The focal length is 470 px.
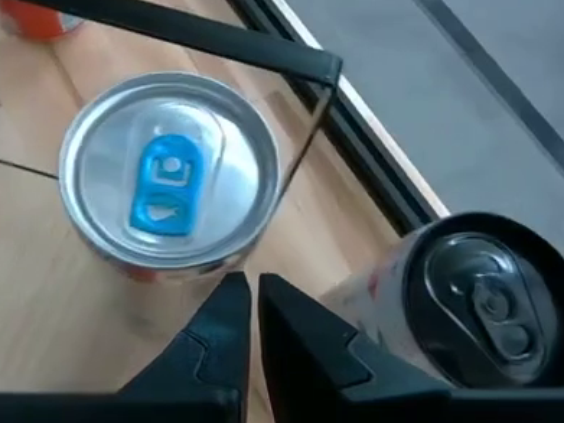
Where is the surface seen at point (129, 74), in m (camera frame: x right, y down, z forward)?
(-0.107, -0.096, 0.321)

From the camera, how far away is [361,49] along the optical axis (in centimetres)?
150.5

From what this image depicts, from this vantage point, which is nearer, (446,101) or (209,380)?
(209,380)

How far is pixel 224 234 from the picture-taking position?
0.105 metres

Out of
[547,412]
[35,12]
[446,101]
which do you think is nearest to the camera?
[547,412]

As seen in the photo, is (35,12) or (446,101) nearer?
(35,12)

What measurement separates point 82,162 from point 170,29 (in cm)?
4.5

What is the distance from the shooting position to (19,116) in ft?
0.960

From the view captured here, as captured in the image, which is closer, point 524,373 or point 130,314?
point 524,373

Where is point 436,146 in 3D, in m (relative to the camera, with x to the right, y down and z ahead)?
(0.431, -0.184, 1.417)

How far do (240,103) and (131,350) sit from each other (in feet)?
0.481

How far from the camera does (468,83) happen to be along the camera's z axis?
1.534m

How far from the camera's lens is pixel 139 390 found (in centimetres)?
5.6

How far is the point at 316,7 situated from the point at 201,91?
61.22 inches

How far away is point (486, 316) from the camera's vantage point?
138 millimetres

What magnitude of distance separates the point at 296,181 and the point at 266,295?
22.6 centimetres

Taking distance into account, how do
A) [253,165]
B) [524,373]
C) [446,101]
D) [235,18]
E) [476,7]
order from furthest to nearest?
[476,7] > [446,101] > [235,18] > [524,373] > [253,165]

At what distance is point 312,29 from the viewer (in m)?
1.501

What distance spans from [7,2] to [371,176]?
0.856ft

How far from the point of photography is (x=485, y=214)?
0.150 metres

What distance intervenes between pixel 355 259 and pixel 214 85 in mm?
206

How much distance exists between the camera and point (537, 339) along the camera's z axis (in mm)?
139

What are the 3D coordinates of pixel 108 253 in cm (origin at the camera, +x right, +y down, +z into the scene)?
(-3.7, 0.9, 9.8)
